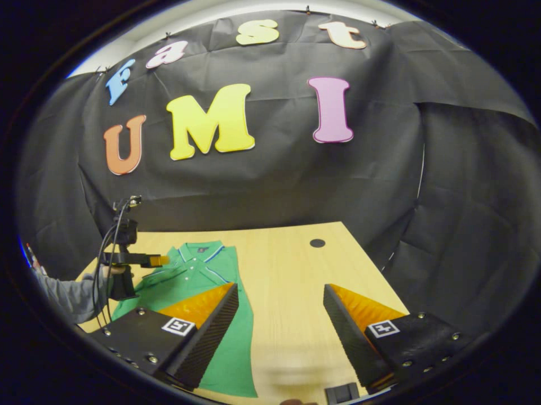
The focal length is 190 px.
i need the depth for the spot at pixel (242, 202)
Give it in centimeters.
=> Roughly 71.5 centimeters from the viewpoint.
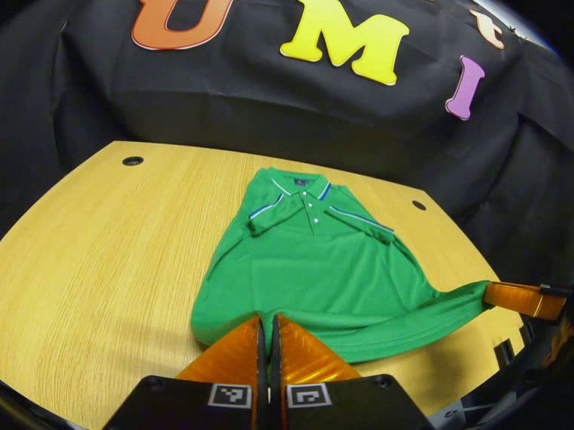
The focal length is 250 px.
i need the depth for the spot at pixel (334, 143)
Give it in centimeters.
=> Roughly 67.8 centimeters from the viewpoint.
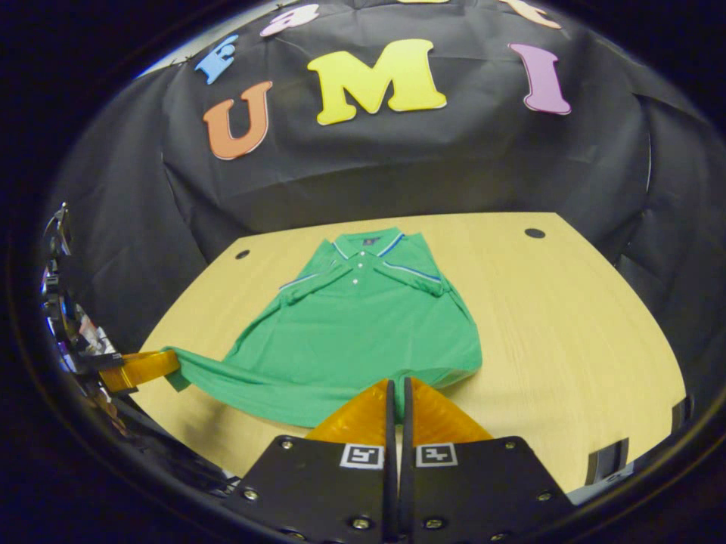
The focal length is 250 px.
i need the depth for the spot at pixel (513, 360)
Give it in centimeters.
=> Roughly 25.5 centimeters from the viewpoint.
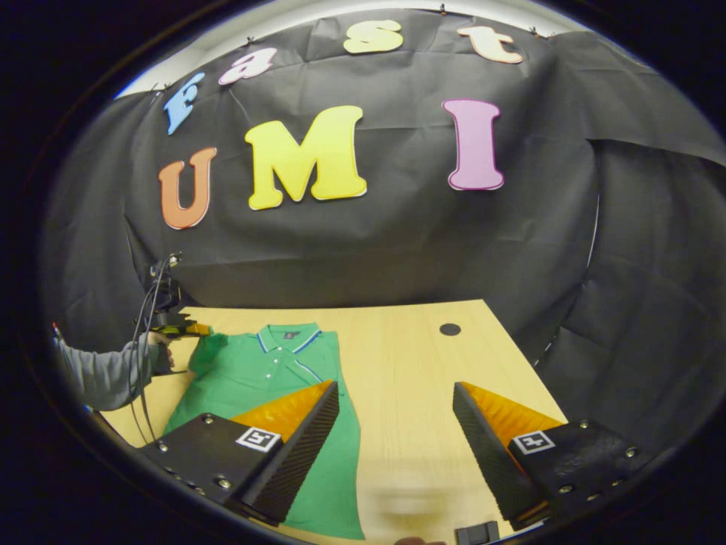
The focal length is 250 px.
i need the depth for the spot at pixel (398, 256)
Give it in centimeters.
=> Roughly 66.7 centimeters from the viewpoint.
